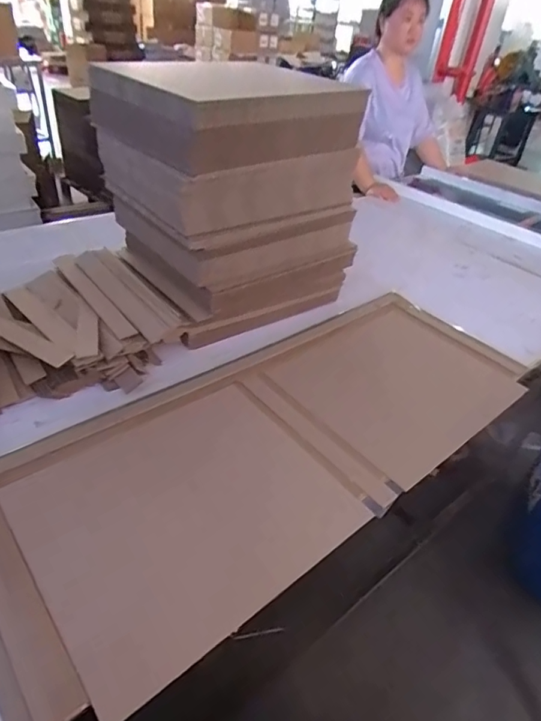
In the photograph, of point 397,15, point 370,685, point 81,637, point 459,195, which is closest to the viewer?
point 81,637

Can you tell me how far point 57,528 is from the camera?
0.778 m

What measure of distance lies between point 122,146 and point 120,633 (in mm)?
932

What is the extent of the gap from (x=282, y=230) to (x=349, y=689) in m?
1.091

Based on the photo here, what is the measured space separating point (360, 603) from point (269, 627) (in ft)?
0.833

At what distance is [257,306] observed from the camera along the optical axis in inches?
39.82

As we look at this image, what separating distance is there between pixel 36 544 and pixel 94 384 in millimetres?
280

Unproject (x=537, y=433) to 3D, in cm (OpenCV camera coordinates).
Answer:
(91.9, 25.3, 161.6)

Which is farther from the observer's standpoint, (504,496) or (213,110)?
(504,496)

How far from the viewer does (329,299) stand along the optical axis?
115.5 centimetres

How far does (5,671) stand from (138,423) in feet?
1.242

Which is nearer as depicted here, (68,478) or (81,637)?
(68,478)

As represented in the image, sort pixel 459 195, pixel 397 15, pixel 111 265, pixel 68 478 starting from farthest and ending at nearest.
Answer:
pixel 459 195, pixel 397 15, pixel 111 265, pixel 68 478

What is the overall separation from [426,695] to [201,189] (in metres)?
1.276

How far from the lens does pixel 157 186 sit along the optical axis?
977mm

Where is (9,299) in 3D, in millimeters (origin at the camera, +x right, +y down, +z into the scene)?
(-559, -131, 1005)

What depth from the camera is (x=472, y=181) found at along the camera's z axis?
203.3 cm

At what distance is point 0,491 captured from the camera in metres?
0.684

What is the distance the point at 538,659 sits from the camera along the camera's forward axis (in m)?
1.164

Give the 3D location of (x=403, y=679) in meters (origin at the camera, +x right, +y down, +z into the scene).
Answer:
(0.334, 0.799, 1.174)

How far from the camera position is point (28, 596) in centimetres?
56.6

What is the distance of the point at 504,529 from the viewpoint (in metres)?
1.323

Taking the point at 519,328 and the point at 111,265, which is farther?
the point at 519,328
